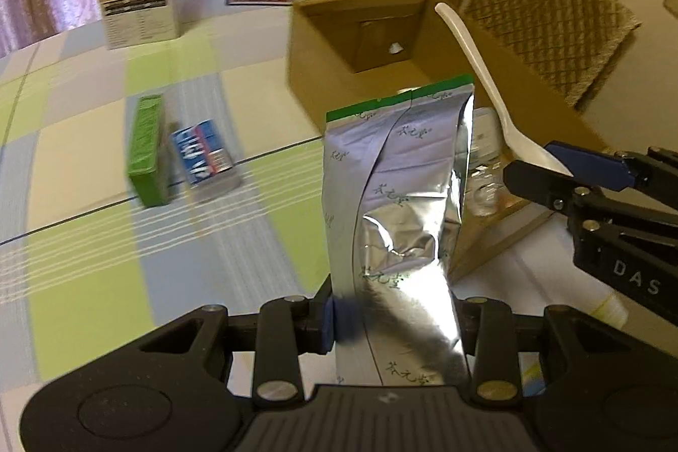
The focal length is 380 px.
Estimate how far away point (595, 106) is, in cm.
81.3
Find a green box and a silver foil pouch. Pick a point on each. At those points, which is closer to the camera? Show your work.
Green box: pixel (149, 156), depth ≈ 31.6 cm
Silver foil pouch: pixel (395, 154), depth ≈ 11.8 cm
Compare the depths: 11.8 < 31.6
Answer: silver foil pouch
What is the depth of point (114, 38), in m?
0.45
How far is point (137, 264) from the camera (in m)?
0.31
